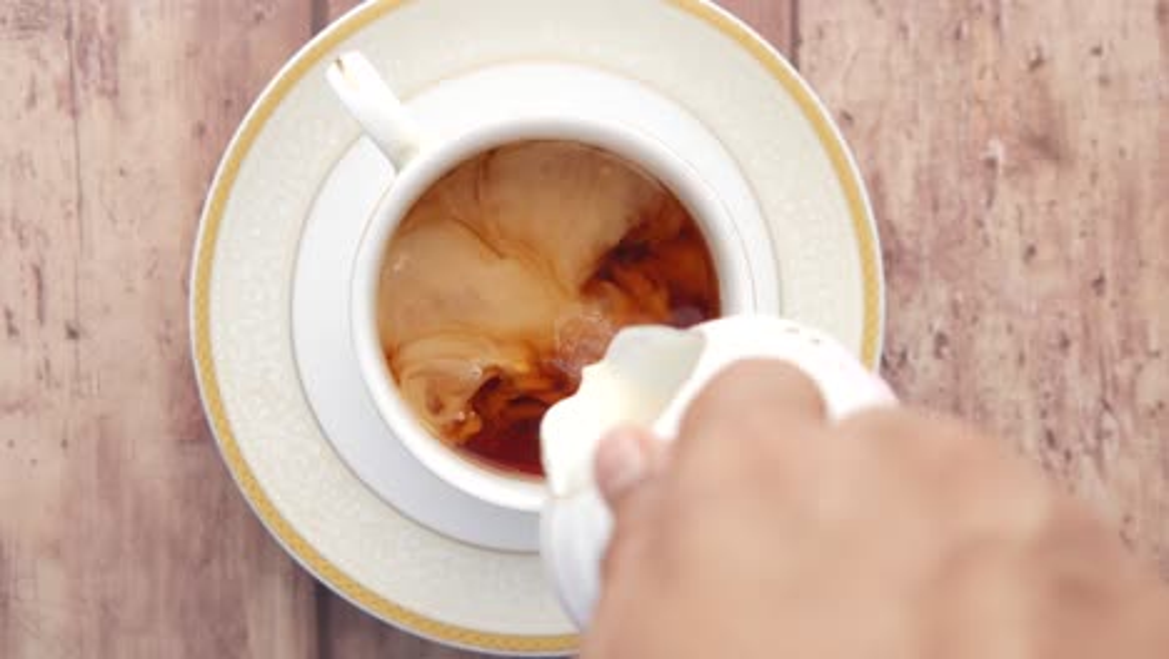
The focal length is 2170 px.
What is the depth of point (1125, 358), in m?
0.608
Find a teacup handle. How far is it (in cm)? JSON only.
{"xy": [375, 108], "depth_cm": 49.4}
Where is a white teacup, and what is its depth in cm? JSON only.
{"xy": [438, 163], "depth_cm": 50.0}
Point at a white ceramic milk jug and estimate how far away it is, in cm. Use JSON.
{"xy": [660, 408], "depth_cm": 43.5}
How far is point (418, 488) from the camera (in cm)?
55.3
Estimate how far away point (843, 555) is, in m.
0.320
